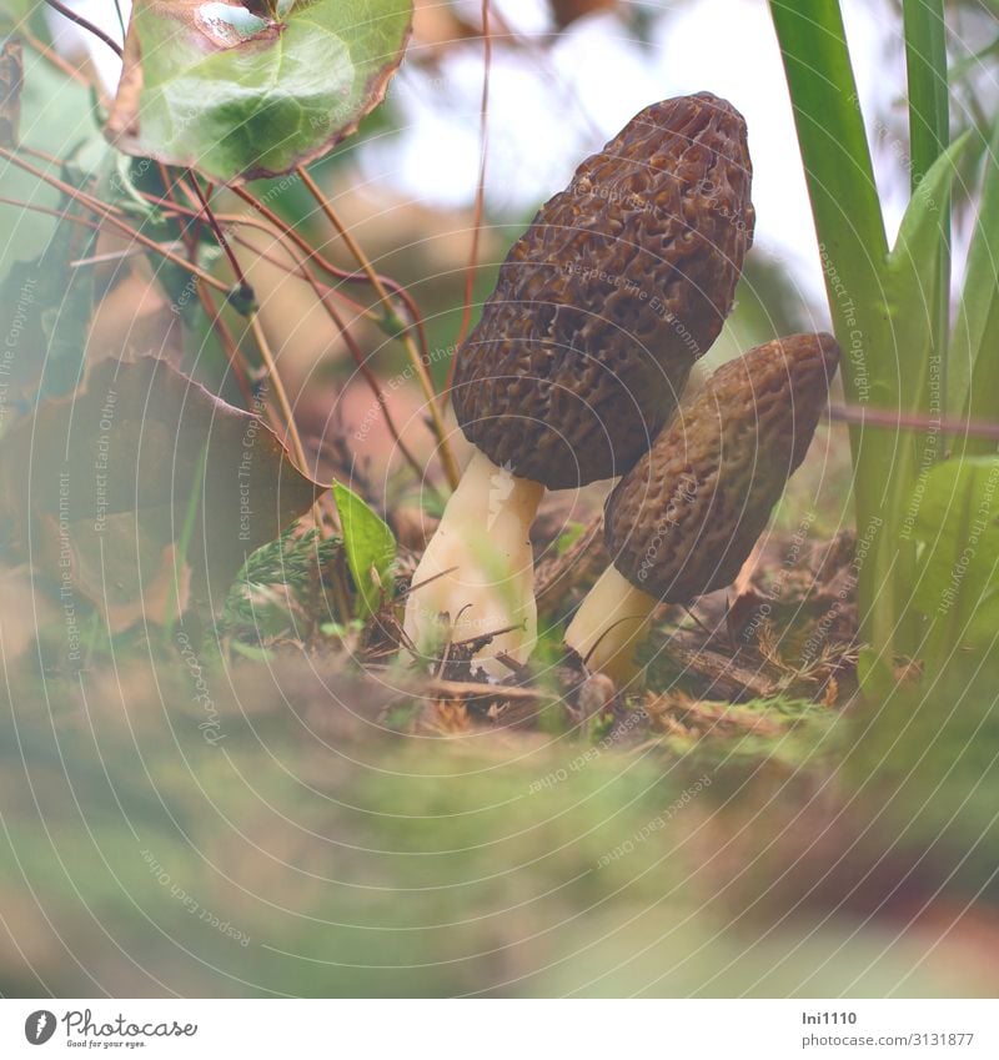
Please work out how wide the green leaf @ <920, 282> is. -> Close to 9 millimeters.
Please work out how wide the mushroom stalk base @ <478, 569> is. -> Close to 18 millimeters.
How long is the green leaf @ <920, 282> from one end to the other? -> 46 millimeters or so.
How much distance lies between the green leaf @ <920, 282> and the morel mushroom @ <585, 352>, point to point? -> It comes to 60 millimeters.
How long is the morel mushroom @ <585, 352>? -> About 95 millimeters.
